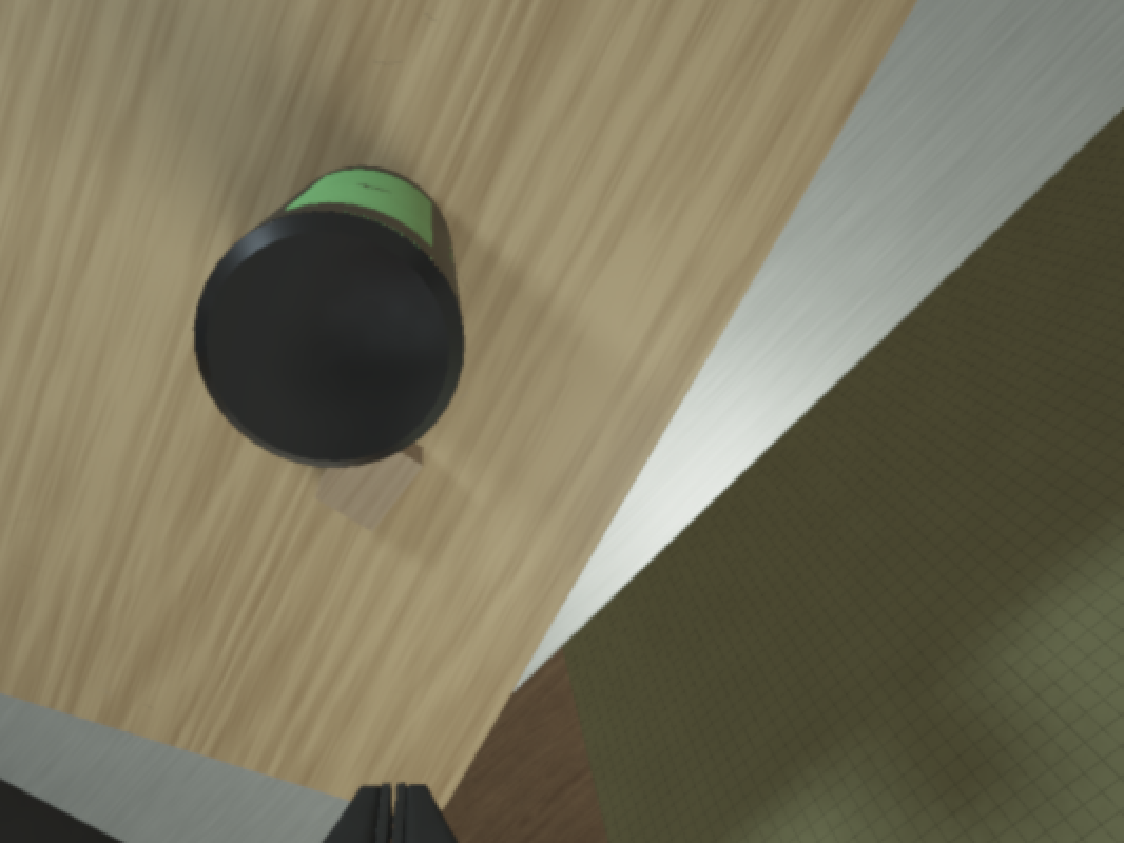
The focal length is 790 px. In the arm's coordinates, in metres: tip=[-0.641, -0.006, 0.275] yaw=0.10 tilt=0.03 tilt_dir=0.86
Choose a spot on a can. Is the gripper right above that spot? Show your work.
Can: pixel (336, 323)
Going straight down, the gripper lands at: (416, 365)
Offset right in the image ≈ -0.015 m
Offset up in the image ≈ 0.054 m
Image right, in the arm's axes = (cos(yaw), sin(yaw)) = (cos(0.10), sin(0.10)) = (0.995, 0.100)
Image up, in the arm's axes = (-sin(yaw), cos(yaw)) = (-0.100, 0.995)
Move = offset right · image right + offset up · image up = -0.015 · (0.995, 0.100) + 0.054 · (-0.100, 0.995) = (-0.020, 0.052) m
New position = tip + move = (-0.641, -0.006) + (-0.020, 0.052) = (-0.661, 0.046) m
Distance to move = √((-0.020)² + 0.052²) = 0.056 m
Lined up (within 0.02 m)? 0.056 ≥ 0.02, so no
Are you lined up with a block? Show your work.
Block: pixel (370, 485)
Going straight down, the gripper lands at: (416, 365)
Offset right in the image ≈ -0.019 m
Offset up in the image ≈ -0.045 m
Image right, in the arm's axes = (cos(yaw), sin(yaw)) = (cos(0.10), sin(0.10)) = (0.995, 0.100)
Image up, in the arm's axes = (-sin(yaw), cos(yaw)) = (-0.100, 0.995)
Move = offset right · image right + offset up · image up = -0.019 · (0.995, 0.100) + (-0.045) · (-0.100, 0.995) = (-0.014, -0.047) m
New position = tip + move = (-0.641, -0.006) + (-0.014, -0.047) = (-0.655, -0.053) m
Distance to move = √((-0.014)² + (-0.047)²) = 0.049 m
Lined up (within 0.02 m)? 0.049 ≥ 0.02, so no
